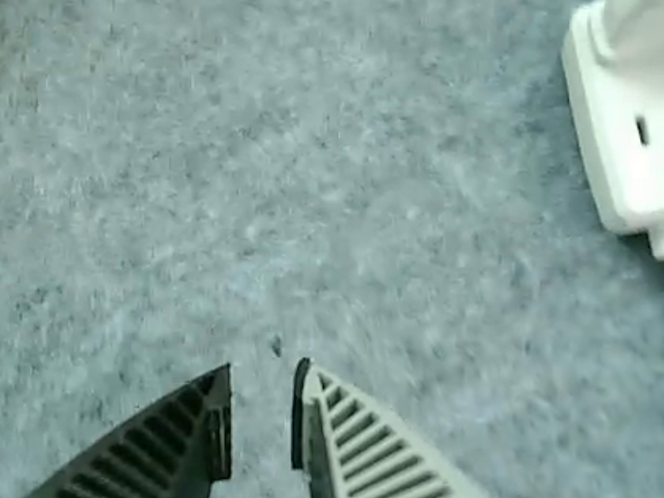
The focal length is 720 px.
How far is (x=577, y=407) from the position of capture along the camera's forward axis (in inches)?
6.41

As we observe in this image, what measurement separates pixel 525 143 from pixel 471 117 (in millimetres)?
14

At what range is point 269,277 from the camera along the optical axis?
0.589 feet

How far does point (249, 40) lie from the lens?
19.5 centimetres

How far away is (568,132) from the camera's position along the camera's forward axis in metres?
0.17

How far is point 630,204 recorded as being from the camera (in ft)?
0.51

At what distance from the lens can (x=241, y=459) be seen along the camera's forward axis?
0.17 meters

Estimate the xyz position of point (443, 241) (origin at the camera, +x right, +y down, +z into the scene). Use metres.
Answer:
(0.026, -0.002, 0.174)

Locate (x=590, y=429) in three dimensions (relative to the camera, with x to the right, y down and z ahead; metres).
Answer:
(0.055, 0.039, 0.162)

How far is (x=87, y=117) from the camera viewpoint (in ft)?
0.66

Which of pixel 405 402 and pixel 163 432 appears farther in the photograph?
pixel 405 402

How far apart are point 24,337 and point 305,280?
0.262ft

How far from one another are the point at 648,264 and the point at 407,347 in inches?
2.17

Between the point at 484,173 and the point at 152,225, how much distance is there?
85 mm

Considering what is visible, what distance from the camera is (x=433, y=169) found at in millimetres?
178

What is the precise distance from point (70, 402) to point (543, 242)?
12.3 centimetres

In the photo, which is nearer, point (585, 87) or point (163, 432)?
point (163, 432)

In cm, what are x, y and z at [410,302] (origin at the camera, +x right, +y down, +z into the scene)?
(1.8, 1.3, 17.3)

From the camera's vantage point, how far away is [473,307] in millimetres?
170

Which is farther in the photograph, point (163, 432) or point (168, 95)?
point (168, 95)

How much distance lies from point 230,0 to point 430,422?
0.12 metres
